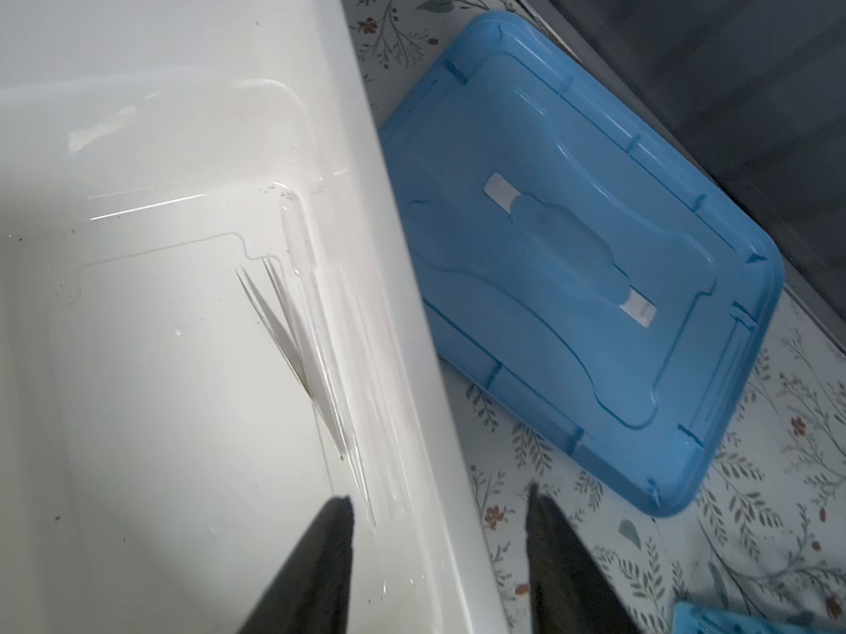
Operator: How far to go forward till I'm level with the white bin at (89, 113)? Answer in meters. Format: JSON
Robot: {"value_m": 0.164}
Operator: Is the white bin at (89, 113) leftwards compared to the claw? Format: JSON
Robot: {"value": true}
